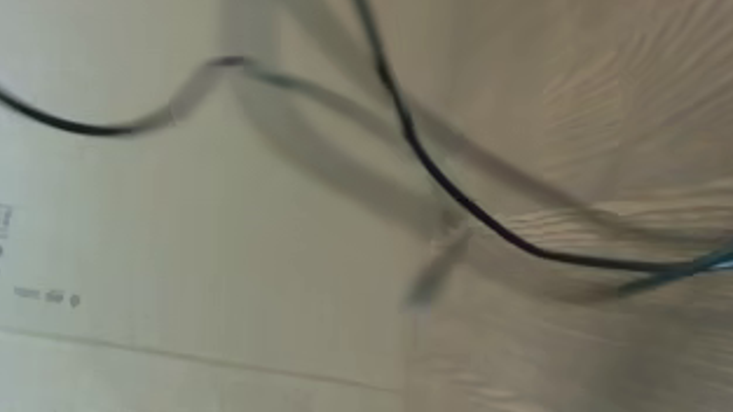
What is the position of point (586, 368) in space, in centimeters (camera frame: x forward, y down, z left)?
(53.1, 11.6, -15.7)

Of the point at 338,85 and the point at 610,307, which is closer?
the point at 610,307

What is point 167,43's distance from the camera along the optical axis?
3.240 ft

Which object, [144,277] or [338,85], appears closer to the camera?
[144,277]

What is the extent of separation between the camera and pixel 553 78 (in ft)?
2.259

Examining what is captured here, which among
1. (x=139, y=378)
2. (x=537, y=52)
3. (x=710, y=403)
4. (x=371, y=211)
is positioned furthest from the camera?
(x=371, y=211)

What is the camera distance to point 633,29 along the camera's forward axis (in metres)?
0.557

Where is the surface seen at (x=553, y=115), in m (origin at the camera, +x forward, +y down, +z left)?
(0.674, -0.079, -0.167)

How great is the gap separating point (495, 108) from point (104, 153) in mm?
484

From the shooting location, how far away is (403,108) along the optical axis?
3.378ft

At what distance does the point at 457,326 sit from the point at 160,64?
50.1 cm

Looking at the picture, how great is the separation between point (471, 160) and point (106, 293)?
475 mm

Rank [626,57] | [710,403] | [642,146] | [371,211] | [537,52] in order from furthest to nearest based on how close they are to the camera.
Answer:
1. [371,211]
2. [537,52]
3. [626,57]
4. [642,146]
5. [710,403]

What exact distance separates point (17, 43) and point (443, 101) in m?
0.545

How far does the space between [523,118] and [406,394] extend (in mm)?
427

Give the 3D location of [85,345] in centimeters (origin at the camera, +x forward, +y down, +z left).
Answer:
(93.0, 17.1, 34.2)

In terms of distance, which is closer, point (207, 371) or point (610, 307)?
point (610, 307)

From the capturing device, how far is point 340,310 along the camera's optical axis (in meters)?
0.991

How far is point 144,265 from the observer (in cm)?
95.2

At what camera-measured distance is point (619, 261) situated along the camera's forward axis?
1.686 feet

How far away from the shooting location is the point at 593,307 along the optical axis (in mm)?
540

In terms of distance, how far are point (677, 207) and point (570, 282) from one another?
140mm

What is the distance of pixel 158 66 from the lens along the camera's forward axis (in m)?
0.982
